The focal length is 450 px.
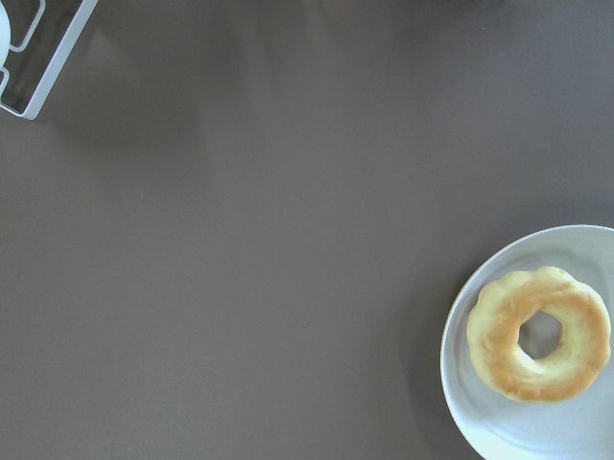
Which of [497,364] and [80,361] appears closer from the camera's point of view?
[497,364]

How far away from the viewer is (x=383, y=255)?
0.343m

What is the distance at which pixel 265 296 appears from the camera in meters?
0.345

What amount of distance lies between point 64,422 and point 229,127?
0.868 ft

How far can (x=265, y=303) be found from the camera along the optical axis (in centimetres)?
34.5

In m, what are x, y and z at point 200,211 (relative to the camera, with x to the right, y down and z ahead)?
(-0.082, -0.016, 0.342)

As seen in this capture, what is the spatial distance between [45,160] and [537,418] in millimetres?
429

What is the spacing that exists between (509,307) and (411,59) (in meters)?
0.195

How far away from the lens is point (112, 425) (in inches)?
13.77

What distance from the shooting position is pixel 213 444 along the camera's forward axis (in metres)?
0.350

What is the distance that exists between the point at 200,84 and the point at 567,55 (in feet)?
0.912

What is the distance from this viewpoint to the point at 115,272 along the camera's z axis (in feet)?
1.130

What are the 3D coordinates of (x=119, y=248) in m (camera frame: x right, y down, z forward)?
(-0.145, 0.012, 0.344)

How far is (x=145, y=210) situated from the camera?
1.122 feet

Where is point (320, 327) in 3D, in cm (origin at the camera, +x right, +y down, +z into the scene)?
(1.0, 7.3, 34.6)

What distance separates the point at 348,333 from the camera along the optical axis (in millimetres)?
346

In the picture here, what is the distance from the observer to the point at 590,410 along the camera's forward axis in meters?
0.346

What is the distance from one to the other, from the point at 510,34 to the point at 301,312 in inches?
10.37

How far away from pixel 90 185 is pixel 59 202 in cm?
2.8
